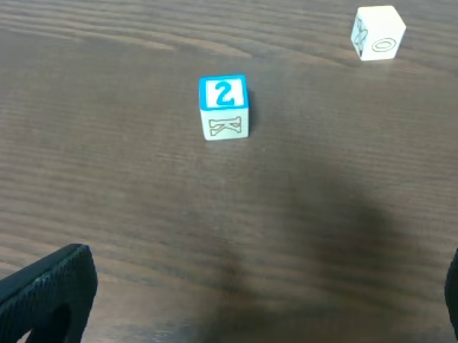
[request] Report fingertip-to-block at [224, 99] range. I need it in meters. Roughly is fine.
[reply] It's 0.15 m.
